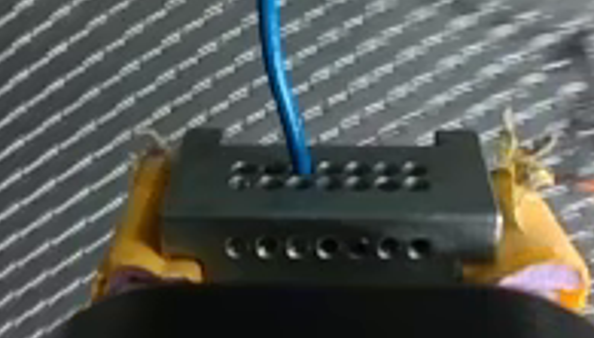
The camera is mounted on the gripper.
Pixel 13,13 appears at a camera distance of 484 mm.
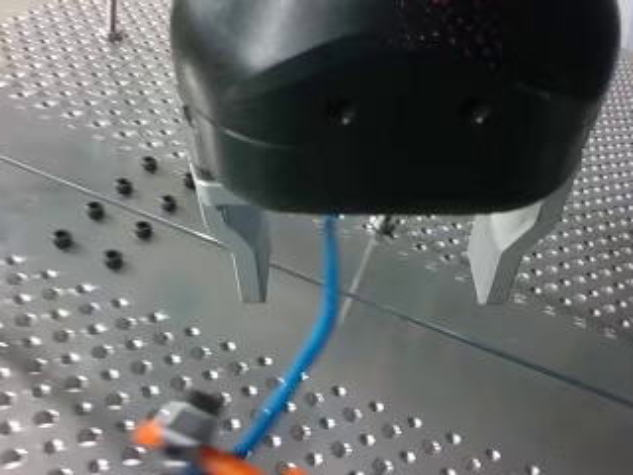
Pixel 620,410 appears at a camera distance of 329 mm.
